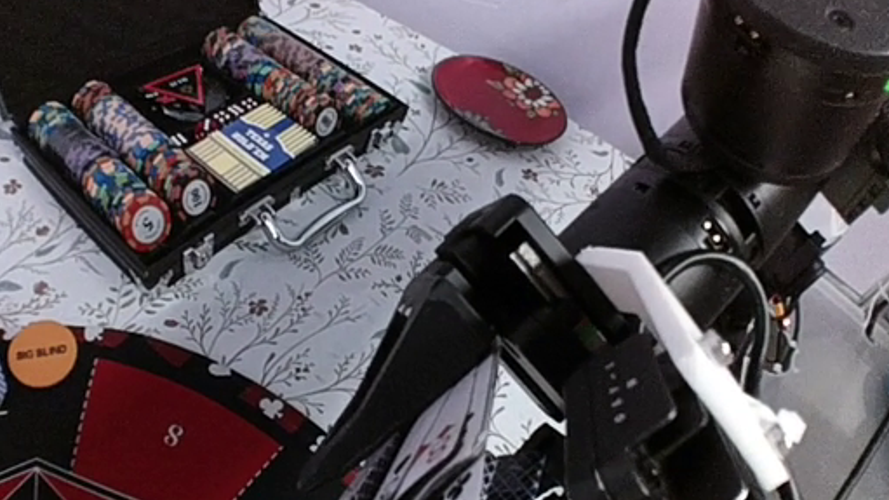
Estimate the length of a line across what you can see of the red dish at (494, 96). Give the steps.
True size: about 15.7 cm
Opposite edges: (435, 67), (563, 131)
Apparent size = sqrt((563 - 435)^2 + (131 - 67)^2) = 143 px
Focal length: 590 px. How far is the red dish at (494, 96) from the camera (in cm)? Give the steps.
Depth = focal length * true size / apparent size = 590 * 15.7 / 143 = 64.8 cm
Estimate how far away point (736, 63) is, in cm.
12.1
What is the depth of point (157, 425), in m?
0.326
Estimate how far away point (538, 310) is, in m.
0.153
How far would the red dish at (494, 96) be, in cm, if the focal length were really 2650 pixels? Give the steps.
Depth = focal length * true size / apparent size = 2650 * 15.7 / 143 = 290.9 cm
